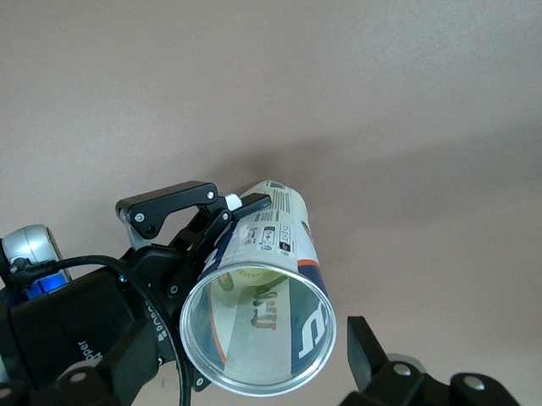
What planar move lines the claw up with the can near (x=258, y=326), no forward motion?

The lateral and vertical move bringing the gripper in line with the can near (x=258, y=326) is 0.1 cm right and 3.4 cm down.

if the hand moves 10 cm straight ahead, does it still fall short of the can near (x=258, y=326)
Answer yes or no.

No.

